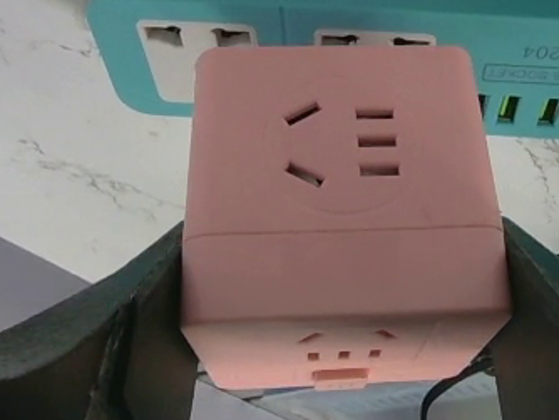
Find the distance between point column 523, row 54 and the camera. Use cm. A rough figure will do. 17 cm.
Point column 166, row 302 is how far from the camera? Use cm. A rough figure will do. 11 cm.
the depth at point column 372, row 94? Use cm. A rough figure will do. 13 cm.
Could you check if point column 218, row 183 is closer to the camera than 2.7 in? No.
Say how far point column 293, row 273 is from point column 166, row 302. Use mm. 22 mm.
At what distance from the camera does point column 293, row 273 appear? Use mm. 114 mm.
